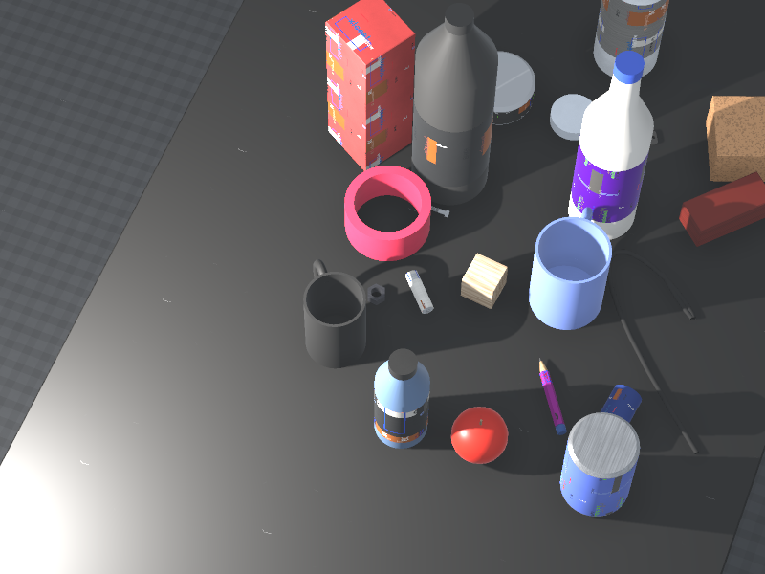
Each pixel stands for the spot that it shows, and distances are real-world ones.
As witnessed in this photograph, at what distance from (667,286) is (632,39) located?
0.29 metres

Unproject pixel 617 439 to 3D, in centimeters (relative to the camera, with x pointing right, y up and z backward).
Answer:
(24.0, -15.6, -222.7)

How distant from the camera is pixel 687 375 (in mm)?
2385

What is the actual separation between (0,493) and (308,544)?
33.3cm

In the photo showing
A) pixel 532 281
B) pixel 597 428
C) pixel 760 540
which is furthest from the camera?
pixel 760 540

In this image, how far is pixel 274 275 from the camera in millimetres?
2440

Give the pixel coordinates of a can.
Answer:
(599, 464)

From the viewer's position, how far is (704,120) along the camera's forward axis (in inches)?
100.07

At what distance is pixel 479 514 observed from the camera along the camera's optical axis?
2306 mm

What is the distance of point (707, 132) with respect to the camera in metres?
2.53

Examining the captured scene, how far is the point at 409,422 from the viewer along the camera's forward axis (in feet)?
7.49

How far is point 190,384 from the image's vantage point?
7.795 feet

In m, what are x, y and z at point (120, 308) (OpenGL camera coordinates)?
(-0.292, -0.024, -2.419)

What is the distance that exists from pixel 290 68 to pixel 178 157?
0.18 metres

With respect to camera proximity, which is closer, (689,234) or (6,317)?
(689,234)

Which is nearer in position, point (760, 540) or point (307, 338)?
point (307, 338)

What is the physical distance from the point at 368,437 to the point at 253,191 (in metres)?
0.34

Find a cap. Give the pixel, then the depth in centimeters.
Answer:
(569, 116), 252.5 centimeters

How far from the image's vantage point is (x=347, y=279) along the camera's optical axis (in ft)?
7.65
